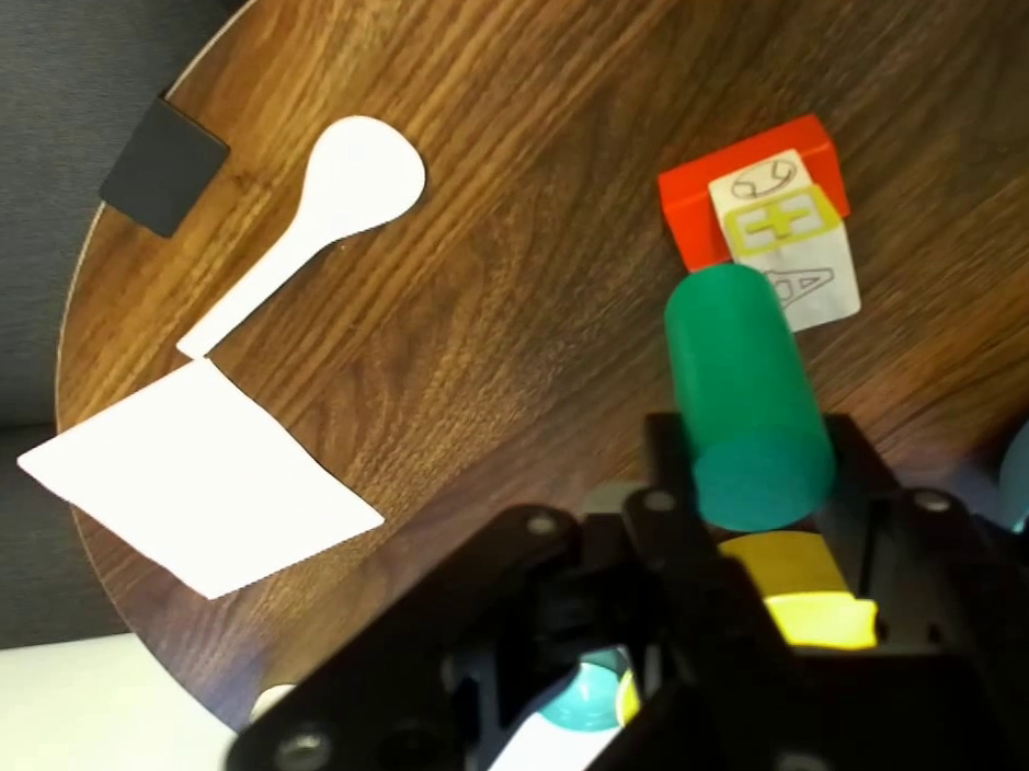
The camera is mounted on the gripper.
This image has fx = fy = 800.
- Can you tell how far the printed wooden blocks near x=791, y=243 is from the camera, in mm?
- 219 mm
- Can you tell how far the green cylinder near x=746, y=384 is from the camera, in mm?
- 162 mm
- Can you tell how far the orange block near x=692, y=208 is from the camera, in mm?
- 277 mm
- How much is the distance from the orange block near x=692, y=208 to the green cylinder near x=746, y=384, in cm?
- 13.0 cm
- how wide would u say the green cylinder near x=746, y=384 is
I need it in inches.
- 1.1 in
